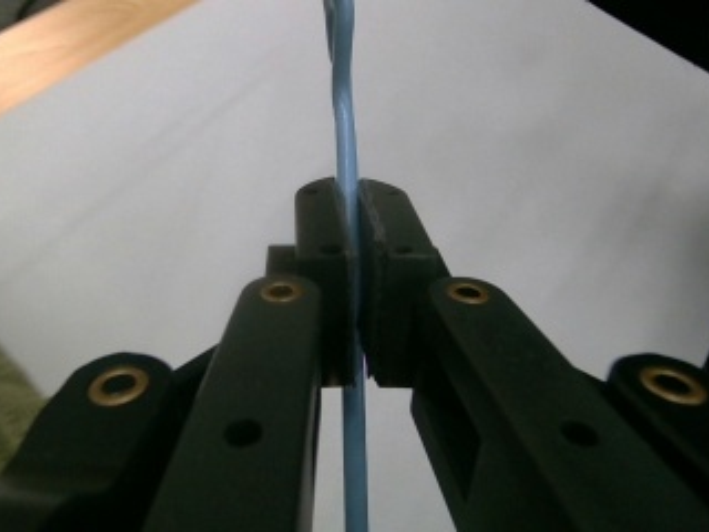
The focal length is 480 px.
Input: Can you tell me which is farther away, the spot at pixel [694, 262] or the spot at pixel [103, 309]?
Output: spot at pixel [694, 262]
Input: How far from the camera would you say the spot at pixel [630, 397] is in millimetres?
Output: 65
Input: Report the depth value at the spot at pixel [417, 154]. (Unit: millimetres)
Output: 394
